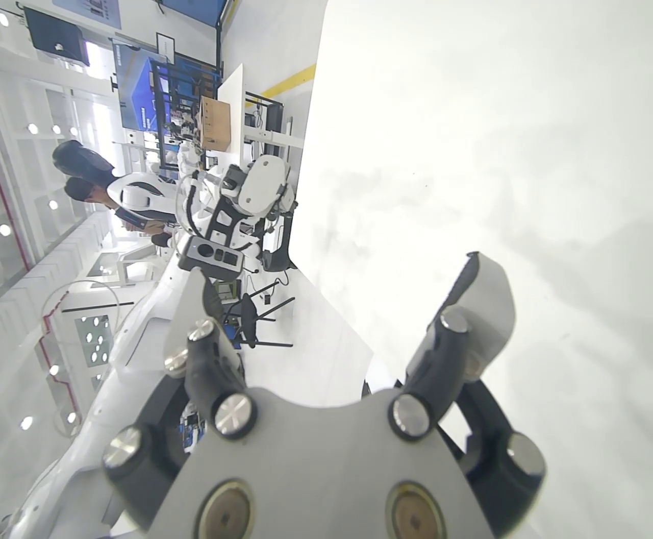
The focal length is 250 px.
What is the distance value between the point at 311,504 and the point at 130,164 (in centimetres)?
643.2

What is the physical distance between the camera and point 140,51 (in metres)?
3.585

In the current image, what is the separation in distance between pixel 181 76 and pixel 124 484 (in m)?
5.464

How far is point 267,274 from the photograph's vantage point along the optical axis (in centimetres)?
303.0

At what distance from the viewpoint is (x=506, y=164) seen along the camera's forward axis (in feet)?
0.735

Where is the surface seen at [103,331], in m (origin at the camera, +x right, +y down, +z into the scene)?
(-4.942, 1.629, 4.902)

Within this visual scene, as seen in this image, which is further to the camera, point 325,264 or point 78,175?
point 78,175

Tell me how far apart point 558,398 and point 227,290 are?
486.8 cm

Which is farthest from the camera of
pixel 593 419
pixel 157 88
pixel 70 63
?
pixel 70 63

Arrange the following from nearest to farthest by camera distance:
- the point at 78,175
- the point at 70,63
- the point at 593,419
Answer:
1. the point at 593,419
2. the point at 78,175
3. the point at 70,63

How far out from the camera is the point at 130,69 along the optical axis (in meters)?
3.600

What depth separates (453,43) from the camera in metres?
0.263

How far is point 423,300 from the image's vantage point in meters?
0.305

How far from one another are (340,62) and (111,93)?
5.787 meters

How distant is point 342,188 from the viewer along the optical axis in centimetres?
44.6

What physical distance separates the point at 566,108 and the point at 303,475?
0.968ft

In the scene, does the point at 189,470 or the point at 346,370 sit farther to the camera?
the point at 346,370

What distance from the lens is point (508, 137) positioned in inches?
8.74

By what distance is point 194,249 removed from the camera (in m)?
0.258

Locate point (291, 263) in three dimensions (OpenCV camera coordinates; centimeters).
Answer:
(-33.7, 5.8, 201.5)

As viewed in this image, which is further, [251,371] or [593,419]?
[251,371]

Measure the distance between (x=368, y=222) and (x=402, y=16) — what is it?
0.286 metres

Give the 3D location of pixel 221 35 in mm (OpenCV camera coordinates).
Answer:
(-1955, -3959, 4086)
